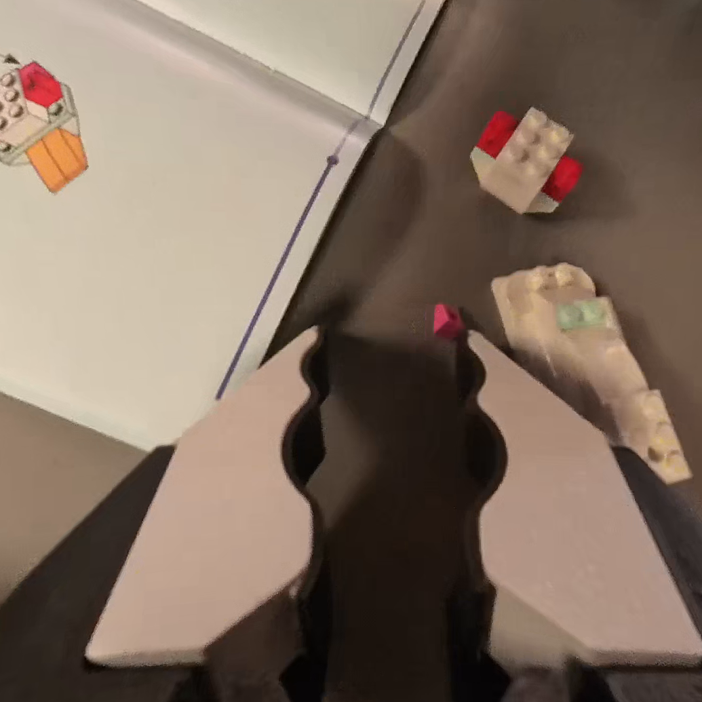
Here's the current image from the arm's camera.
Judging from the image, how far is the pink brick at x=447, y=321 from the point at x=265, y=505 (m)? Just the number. 0.09
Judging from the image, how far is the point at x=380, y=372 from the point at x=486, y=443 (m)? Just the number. 0.06
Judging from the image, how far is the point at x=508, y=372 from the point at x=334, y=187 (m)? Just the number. 0.07
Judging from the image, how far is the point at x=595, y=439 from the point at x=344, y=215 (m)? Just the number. 0.11
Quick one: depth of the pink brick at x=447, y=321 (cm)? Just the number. 16
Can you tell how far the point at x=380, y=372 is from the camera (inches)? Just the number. 6
